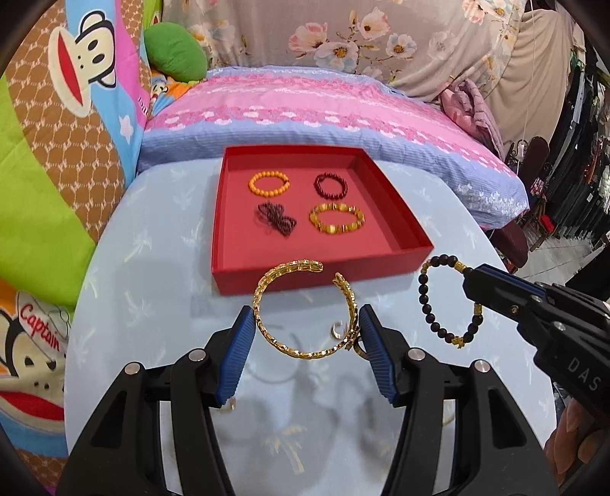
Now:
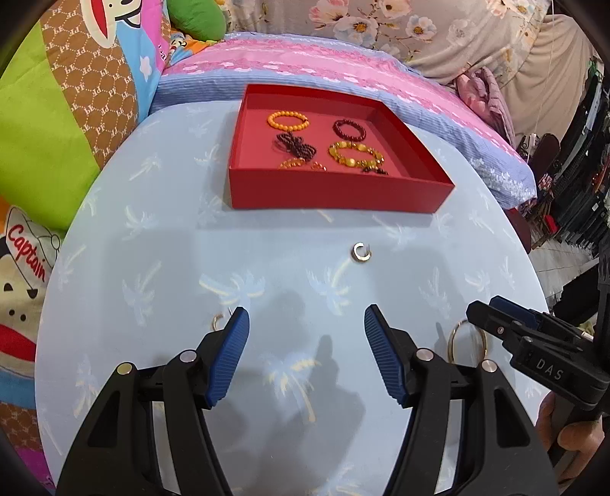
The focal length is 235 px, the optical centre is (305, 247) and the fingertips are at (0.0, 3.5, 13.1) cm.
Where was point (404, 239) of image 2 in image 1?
[382, 308]
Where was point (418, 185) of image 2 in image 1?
[397, 255]
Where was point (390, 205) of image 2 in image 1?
[370, 273]
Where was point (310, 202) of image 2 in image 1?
[290, 286]
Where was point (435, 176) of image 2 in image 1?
[415, 236]
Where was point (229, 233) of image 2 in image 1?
[220, 321]
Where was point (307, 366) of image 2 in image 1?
[295, 431]
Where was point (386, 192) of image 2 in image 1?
[366, 263]
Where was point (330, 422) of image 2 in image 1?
[316, 470]
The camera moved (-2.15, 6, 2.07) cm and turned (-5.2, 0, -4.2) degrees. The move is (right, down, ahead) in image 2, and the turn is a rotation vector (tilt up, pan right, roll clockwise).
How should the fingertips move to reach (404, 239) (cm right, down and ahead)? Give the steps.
Same point in image 1: (382, 308)
Lens distortion: too large to triangulate
Depth ≈ 23.2 cm
Right of the camera ≈ 10.5 cm
Down from the camera ≈ -0.9 cm
Offset = (right, down, depth) - fingertips = (10.5, -0.9, 23.2) - (0.0, 3.5, 13.1) = (10.5, -4.4, 10.1) cm
Between the fingers? no
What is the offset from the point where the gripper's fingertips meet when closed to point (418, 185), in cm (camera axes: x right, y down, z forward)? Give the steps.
Same point in image 1: (397, 255)
Lens distortion: too large to triangulate
Depth ≈ 21.7 cm
Right of the camera ≈ 11.7 cm
Down from the camera ≈ -6.4 cm
Offset = (right, down, depth) - fingertips = (11.7, -6.4, 21.7) - (0.0, 3.5, 13.1) = (11.7, -9.9, 8.6) cm
Between the fingers? no
